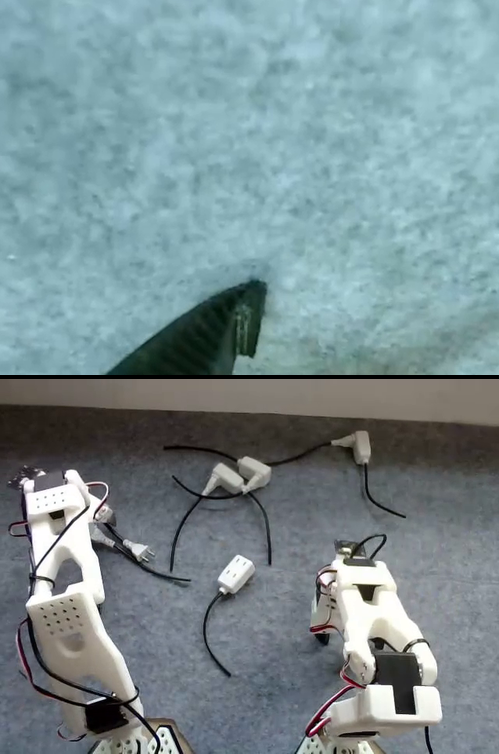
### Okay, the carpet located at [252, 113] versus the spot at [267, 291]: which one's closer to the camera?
carpet located at [252, 113]

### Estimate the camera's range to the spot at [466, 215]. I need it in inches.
3.7

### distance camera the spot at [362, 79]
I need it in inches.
2.9

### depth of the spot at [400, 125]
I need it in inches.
3.1

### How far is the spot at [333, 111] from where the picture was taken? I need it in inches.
3.1

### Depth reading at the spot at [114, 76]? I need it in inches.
3.0

